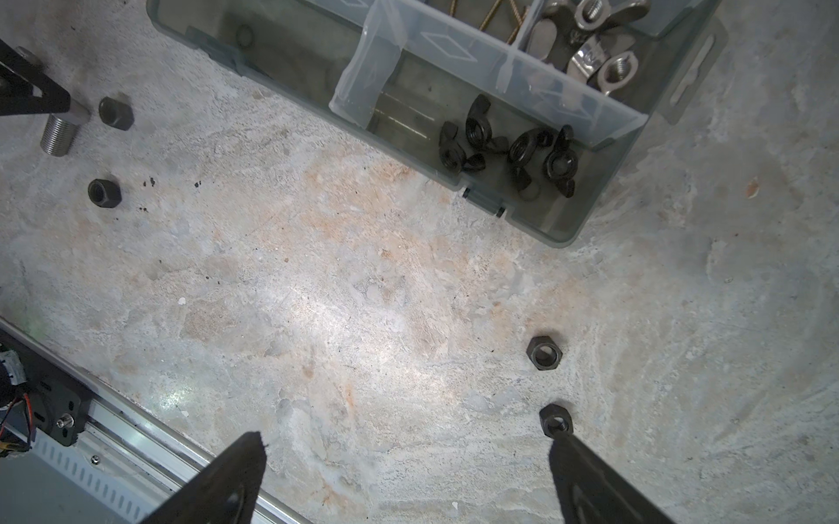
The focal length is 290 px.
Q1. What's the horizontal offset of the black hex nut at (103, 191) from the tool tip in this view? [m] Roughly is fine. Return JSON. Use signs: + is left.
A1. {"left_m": 0.26}

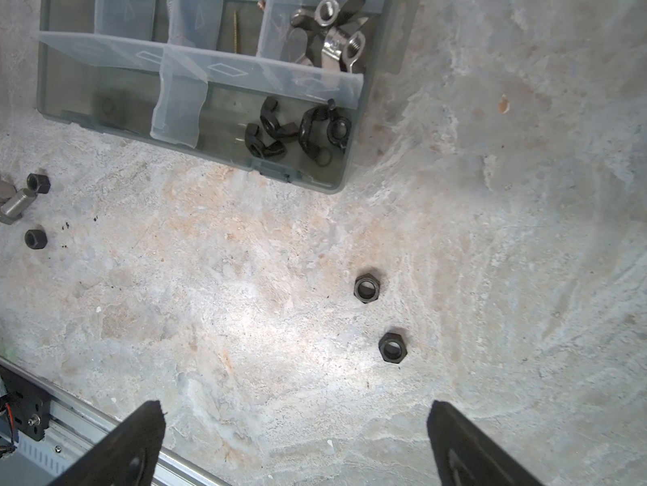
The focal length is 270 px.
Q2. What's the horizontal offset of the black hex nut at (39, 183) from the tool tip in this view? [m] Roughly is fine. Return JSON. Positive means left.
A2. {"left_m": 0.30}

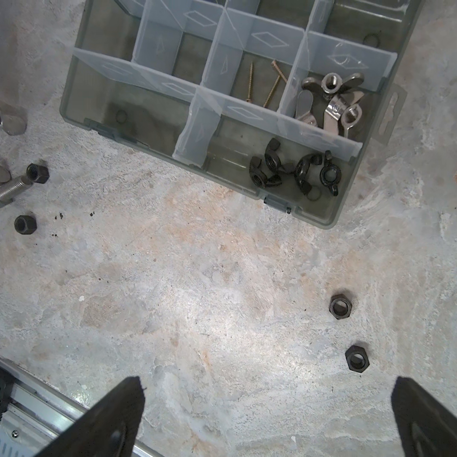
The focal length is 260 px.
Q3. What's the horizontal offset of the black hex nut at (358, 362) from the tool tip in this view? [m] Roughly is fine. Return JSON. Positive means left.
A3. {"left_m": -0.10}

